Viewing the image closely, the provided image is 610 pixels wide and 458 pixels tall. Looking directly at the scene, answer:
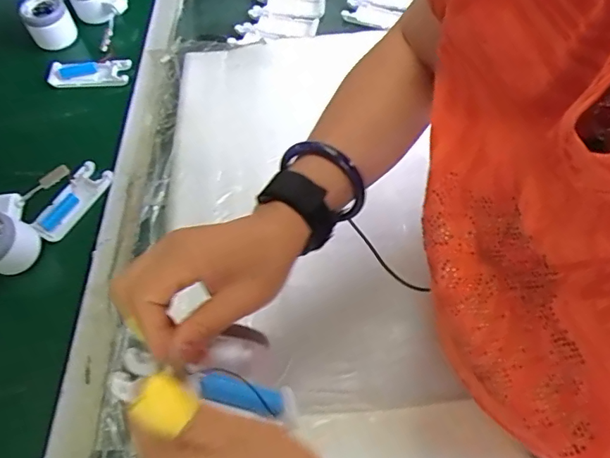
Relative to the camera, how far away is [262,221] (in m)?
0.319

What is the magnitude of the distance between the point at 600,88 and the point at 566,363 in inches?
4.92

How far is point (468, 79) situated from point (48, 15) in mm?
628

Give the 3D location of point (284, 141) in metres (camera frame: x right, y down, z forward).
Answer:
(-0.027, -0.111, 0.624)

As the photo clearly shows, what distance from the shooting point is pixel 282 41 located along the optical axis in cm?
68.9

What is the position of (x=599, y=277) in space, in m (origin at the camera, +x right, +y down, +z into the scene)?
(0.125, 0.021, 0.207)

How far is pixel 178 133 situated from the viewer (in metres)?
0.605

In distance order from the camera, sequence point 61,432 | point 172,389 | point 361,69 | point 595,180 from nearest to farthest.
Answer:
1. point 595,180
2. point 172,389
3. point 361,69
4. point 61,432

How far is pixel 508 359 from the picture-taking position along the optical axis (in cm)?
25.2

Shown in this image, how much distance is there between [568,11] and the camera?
0.214 meters

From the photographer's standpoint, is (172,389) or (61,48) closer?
(172,389)

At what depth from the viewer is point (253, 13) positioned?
0.715m

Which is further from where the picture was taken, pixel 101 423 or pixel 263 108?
pixel 263 108

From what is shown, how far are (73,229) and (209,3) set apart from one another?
436 mm

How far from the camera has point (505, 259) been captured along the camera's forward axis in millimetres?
260

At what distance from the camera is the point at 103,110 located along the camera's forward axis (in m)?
0.694

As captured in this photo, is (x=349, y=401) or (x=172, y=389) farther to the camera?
(x=349, y=401)

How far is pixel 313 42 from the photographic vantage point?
685mm

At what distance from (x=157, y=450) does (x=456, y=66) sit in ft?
0.861

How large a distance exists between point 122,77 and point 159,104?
2.81 inches

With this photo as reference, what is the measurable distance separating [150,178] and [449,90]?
39.8 centimetres

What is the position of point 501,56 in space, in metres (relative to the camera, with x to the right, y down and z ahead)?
(0.099, -0.087, 0.247)

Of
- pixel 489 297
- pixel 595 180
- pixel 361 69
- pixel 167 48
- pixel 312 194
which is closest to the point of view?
pixel 595 180
